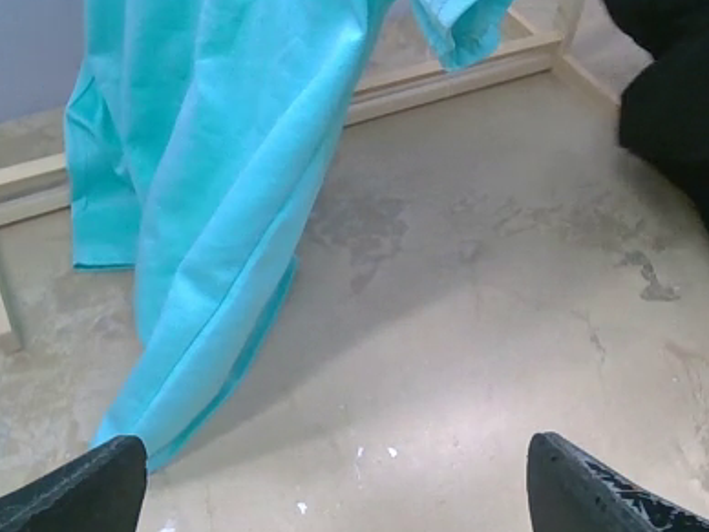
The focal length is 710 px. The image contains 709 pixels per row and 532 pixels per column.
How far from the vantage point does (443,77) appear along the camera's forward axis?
0.724m

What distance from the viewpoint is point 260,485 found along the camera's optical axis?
1.474ft

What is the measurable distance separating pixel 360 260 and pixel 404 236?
47mm

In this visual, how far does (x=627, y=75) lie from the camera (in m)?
0.793

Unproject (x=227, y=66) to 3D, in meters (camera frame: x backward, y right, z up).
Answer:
(-0.409, -0.071, 0.110)

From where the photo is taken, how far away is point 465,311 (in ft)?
1.818

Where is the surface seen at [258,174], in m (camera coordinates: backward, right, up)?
(-0.362, -0.048, 0.045)

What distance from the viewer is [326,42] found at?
0.337 m

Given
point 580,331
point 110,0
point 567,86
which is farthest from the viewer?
point 567,86

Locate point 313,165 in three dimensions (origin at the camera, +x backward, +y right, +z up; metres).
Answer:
(-0.369, -0.021, 0.051)

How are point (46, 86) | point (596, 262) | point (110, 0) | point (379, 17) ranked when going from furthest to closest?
point (46, 86), point (596, 262), point (110, 0), point (379, 17)

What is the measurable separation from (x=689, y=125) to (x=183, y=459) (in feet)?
1.406

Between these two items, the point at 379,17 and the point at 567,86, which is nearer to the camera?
the point at 379,17

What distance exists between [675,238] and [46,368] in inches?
20.57

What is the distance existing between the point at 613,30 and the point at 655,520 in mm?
865

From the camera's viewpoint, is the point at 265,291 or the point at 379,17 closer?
the point at 379,17

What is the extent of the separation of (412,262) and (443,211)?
0.069m

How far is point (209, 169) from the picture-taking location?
43.1 cm

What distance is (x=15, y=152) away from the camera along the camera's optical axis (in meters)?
0.659

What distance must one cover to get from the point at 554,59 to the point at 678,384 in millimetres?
400

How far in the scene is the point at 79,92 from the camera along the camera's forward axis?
0.584 metres

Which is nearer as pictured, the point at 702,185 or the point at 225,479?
the point at 225,479

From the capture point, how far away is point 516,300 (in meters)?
0.564
